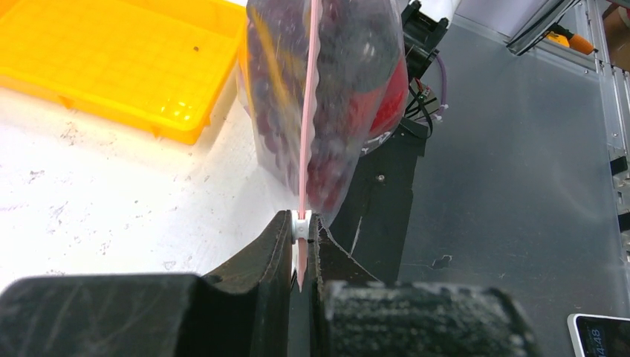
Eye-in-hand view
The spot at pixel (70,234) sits 15.0 inches from the camera.
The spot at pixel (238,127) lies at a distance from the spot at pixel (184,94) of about 3.9 inches.
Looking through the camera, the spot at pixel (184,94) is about 19.2 inches away.
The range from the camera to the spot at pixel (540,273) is 19.1 inches.
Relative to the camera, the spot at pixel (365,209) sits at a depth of 18.4 inches.
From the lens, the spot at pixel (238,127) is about 19.1 inches away.
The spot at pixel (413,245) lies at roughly 18.2 inches from the camera.
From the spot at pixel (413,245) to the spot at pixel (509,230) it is 6.8 inches.
